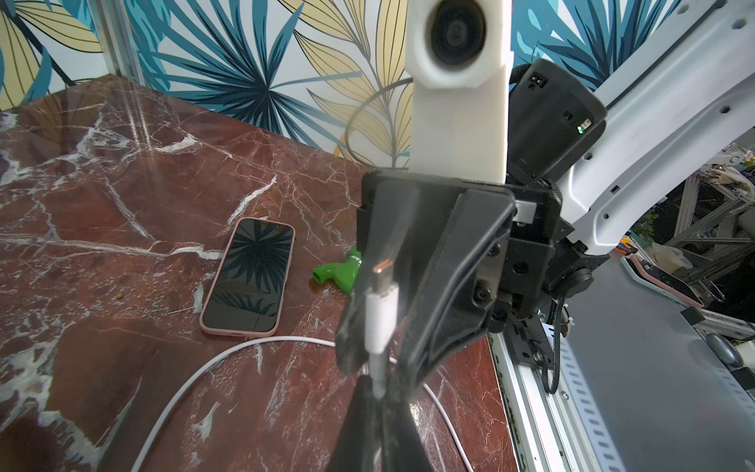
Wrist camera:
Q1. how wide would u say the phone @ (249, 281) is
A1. Approx. 7.5 cm.

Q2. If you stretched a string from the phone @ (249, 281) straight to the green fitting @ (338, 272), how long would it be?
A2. Approx. 10.2 cm.

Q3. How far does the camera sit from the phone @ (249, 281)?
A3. Approx. 30.1 cm.

